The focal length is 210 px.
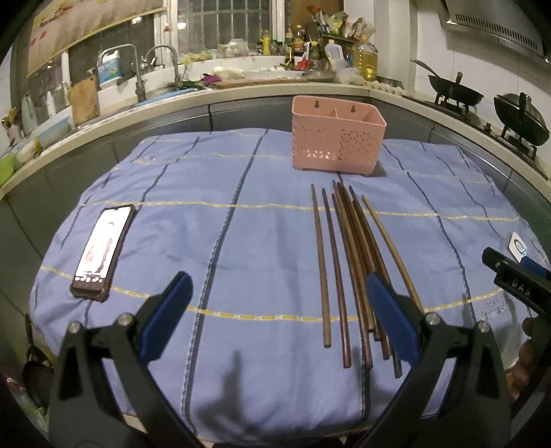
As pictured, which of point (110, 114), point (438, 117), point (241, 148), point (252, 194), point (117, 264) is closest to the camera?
point (117, 264)

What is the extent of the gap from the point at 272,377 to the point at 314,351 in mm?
44

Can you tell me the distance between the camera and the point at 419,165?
412 millimetres

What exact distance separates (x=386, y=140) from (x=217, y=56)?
104.2cm

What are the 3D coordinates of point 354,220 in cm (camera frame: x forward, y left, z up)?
(26.9, -10.0, -0.4)

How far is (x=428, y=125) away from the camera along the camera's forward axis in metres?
0.621

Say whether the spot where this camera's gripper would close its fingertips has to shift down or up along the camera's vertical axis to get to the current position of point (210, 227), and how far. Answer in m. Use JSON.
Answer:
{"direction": "up", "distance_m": 0.023}

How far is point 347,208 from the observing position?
0.290 m

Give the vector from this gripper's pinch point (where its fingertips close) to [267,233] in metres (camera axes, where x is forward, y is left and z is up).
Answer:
(0.125, 0.013, 0.016)

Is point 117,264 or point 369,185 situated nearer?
point 117,264

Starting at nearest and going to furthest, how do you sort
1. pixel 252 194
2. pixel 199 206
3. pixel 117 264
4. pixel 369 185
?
pixel 117 264, pixel 199 206, pixel 252 194, pixel 369 185

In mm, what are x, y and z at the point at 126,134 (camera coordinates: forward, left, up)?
(545, 521, 285)

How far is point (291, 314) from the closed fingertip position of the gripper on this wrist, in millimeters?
79

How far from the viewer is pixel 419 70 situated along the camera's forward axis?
2.899 ft

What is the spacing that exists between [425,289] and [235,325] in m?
0.212

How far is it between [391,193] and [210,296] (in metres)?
0.312

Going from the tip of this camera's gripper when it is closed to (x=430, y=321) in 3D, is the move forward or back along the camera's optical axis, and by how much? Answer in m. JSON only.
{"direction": "back", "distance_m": 0.069}

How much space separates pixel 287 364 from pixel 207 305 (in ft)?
0.312

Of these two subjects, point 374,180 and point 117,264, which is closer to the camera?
point 117,264

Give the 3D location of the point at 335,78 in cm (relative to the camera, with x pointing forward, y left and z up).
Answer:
(90.5, -29.4, 72.4)

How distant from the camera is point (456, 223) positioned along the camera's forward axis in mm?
267

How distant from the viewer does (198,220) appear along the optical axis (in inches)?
10.57

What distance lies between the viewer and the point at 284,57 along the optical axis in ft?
3.368

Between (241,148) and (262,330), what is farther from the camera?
(241,148)

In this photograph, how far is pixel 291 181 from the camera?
339 millimetres

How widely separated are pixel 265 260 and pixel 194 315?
0.096 meters

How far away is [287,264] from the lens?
0.741 feet
